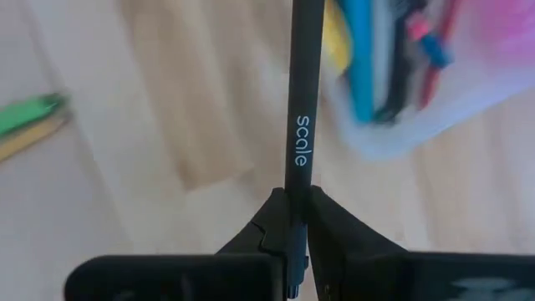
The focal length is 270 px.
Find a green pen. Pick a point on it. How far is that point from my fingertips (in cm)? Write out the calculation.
Where the fingertips would meet: at (294, 199), depth ≈ 10.9 cm
Green pen: at (28, 111), depth ≈ 14.7 cm
Forward = object depth - fingertip depth = 14.7 - 10.9 = 3.8 cm
Right of the fingertips ≈ -14.1 cm
Down from the fingertips ≈ -4.1 cm
Distance = √(forward² + right² + down²) = √(3.8² + (-14.1)² + (-4.1)²) = 15.2 cm
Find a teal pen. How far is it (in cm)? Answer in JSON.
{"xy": [359, 25], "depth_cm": 15.2}
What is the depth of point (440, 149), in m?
0.197
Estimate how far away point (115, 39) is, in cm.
15.6
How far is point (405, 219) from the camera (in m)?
0.197
